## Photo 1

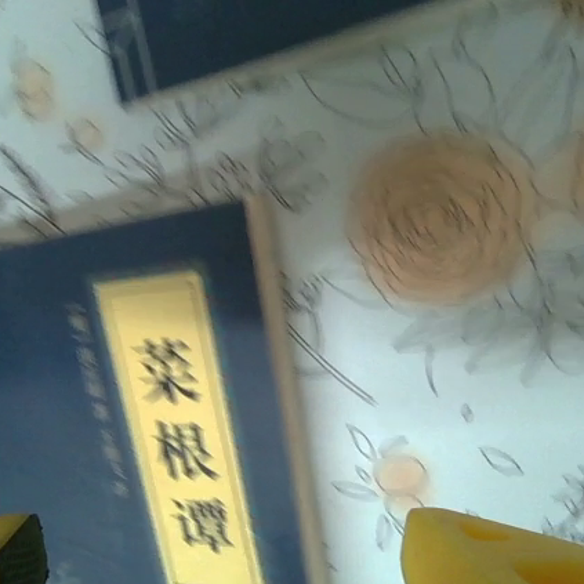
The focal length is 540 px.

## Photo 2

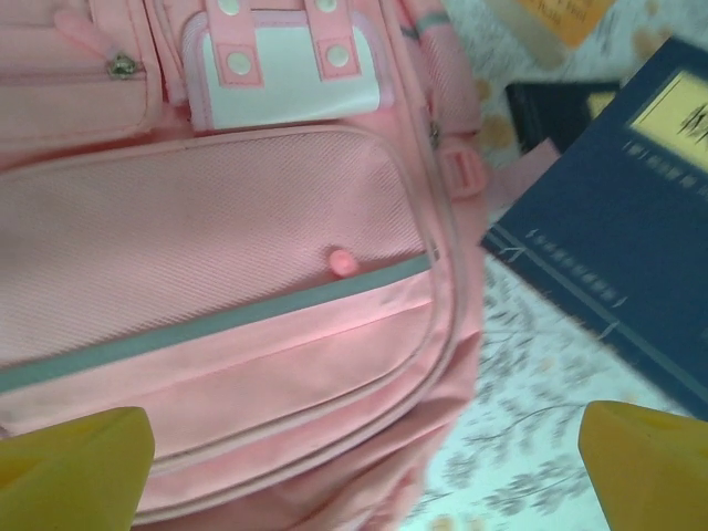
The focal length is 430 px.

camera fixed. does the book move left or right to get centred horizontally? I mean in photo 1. right
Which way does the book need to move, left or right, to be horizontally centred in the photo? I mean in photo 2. left
